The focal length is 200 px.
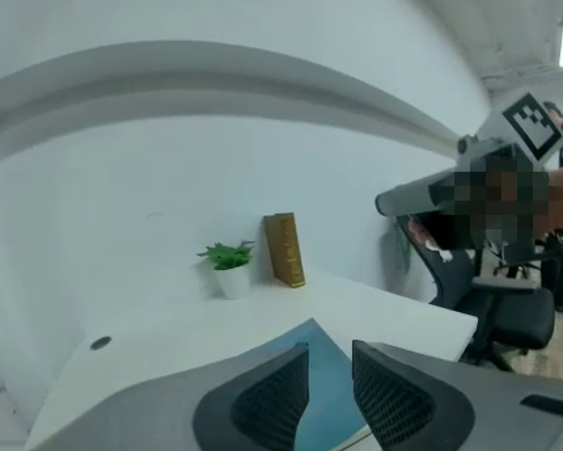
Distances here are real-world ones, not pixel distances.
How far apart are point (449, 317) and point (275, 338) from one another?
0.342m

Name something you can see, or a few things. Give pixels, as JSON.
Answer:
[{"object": "notebook", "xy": [321, 400]}]

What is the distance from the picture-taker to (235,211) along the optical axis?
2.119ft

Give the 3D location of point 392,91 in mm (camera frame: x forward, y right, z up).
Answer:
(739, 478, 642)

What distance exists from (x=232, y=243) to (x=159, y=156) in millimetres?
341

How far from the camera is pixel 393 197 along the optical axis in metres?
0.164

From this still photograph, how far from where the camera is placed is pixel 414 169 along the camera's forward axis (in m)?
1.090

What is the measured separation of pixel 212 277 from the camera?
616mm

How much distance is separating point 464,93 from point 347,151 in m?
1.583

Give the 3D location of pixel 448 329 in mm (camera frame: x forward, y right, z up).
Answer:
(236, 282, -179)

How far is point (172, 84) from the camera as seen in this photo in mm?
543

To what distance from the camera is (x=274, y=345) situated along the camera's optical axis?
328mm

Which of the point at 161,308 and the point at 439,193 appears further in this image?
the point at 161,308

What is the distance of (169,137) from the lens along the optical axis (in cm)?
55.4

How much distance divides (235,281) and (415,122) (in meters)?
1.364

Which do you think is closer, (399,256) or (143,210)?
(143,210)

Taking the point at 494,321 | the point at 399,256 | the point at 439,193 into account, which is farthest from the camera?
the point at 399,256

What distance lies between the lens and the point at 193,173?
1.931 ft
